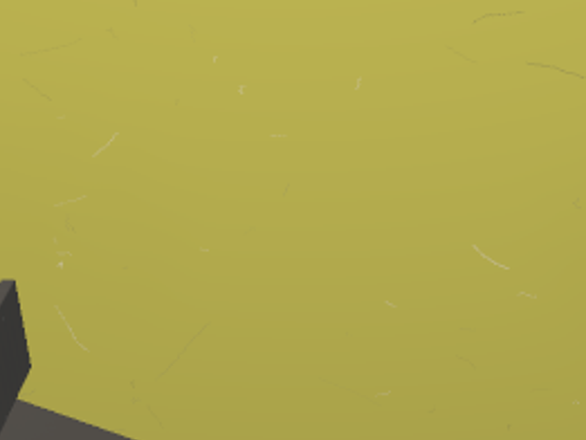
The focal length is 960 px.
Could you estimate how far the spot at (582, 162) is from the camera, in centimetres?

The depth is 16.9 centimetres.

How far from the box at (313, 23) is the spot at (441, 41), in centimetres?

About 2.2 centimetres.

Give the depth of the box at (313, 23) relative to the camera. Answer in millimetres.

About 161 millimetres from the camera.

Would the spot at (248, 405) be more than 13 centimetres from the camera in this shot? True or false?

true

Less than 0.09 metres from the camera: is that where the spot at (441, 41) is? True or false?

false

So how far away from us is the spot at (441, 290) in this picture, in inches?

7.3 inches.

